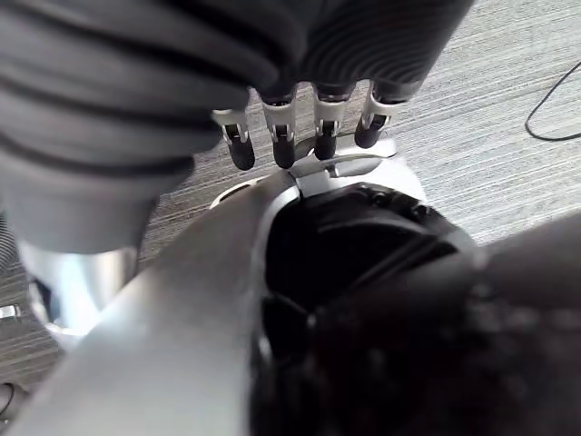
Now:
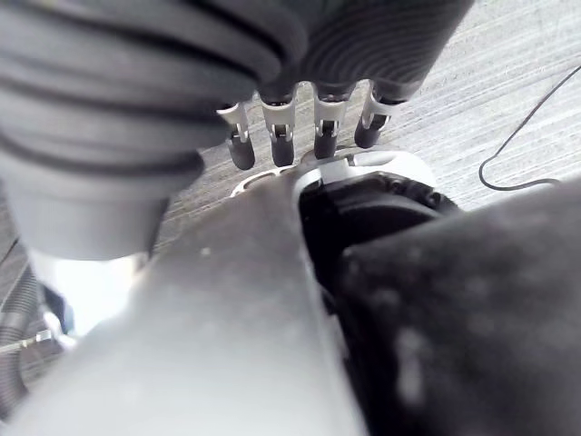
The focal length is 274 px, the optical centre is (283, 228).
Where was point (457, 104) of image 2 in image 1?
[449, 108]
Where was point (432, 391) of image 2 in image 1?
on the gripper
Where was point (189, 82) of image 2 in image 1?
on the gripper
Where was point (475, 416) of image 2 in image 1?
out of view
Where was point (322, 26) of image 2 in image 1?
on the gripper
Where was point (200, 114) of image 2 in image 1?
on the gripper
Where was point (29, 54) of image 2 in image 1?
on the gripper
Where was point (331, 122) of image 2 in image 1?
on the gripper
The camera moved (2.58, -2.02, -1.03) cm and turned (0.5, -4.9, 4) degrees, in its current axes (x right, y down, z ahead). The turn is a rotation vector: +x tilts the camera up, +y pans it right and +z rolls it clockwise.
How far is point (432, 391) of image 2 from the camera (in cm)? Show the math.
Same point in image 1: it moves with the camera, so can't triangulate
Depth ~ 3.6 cm
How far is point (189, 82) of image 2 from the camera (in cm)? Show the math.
Same point in image 1: it moves with the camera, so can't triangulate
Depth ~ 4.0 cm
